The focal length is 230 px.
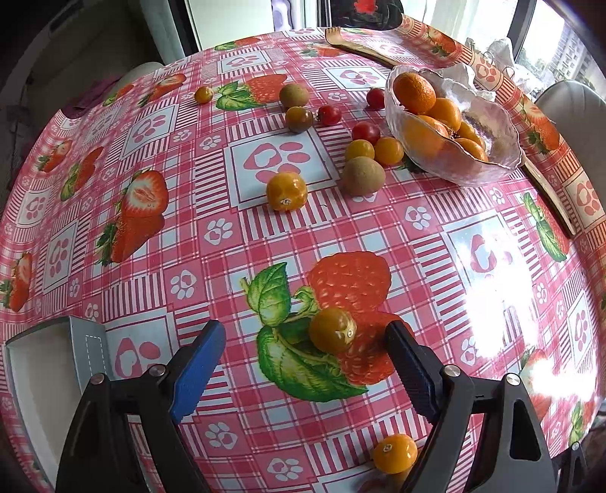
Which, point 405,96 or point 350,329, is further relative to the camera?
point 405,96

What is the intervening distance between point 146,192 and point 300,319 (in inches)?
6.30

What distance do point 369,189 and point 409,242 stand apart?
0.04 meters

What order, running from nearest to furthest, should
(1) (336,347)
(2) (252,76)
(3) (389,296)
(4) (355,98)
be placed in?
(1) (336,347), (3) (389,296), (4) (355,98), (2) (252,76)

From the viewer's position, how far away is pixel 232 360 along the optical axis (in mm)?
114

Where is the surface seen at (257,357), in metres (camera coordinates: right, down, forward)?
(-0.025, 0.052, 0.114)

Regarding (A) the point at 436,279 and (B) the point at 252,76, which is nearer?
(A) the point at 436,279

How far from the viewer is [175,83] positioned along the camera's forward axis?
23.0 cm

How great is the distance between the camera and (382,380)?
108 millimetres

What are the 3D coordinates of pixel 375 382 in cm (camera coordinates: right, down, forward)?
(3.7, 6.5, 10.8)

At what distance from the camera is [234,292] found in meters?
0.13

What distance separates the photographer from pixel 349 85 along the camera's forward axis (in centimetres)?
20.1

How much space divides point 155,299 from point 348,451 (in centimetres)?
14.7

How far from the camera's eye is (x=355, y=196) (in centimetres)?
14.7

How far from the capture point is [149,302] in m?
0.12

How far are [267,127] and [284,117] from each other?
0.02 metres

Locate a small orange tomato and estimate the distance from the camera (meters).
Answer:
(332, 330), 0.101 meters

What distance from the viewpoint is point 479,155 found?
12.1cm
